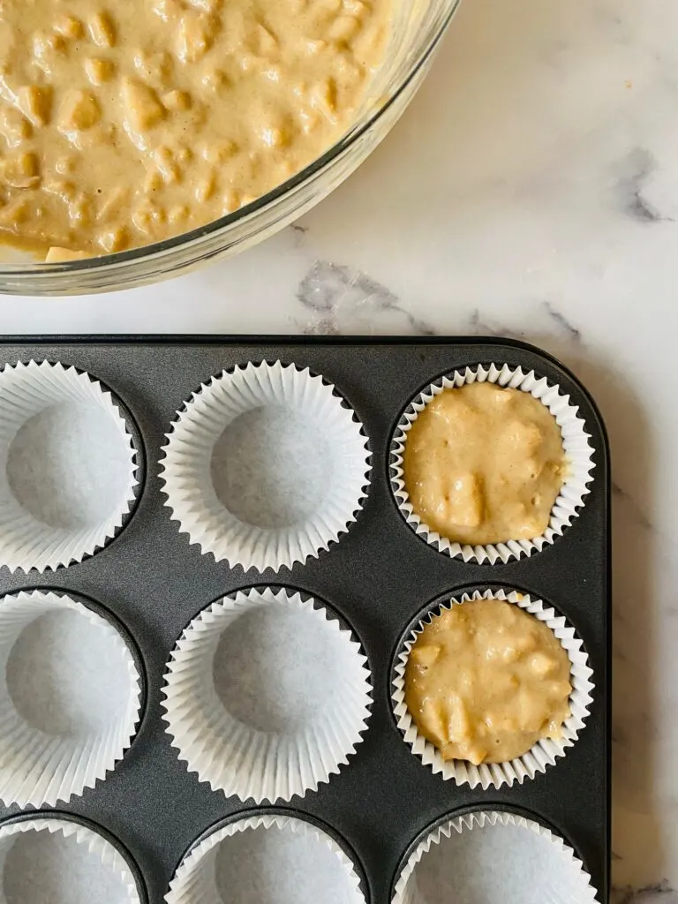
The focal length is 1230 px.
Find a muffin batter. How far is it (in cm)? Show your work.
Location: (486, 682)
Edges: (407, 670), (569, 693)
Size in the image = sqrt((569 - 407)^2 + (693 - 670)^2) = 164 px
Physical size ≈ 5.6 cm
Depth = focal length * physical size / size in the image = 1230 * 5.6 / 164 = 42.0 cm
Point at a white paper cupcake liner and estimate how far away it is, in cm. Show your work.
Location: (246, 743)
Edges: (168, 725), (369, 683)
Size in the image = sqrt((369 - 168)^2 + (725 - 683)^2) = 205 px
Physical size ≈ 7.1 cm
Depth = focal length * physical size / size in the image = 1230 * 7.1 / 205 = 42.6 cm
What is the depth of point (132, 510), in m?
0.421
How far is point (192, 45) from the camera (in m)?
0.382
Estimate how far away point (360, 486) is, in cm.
42.1
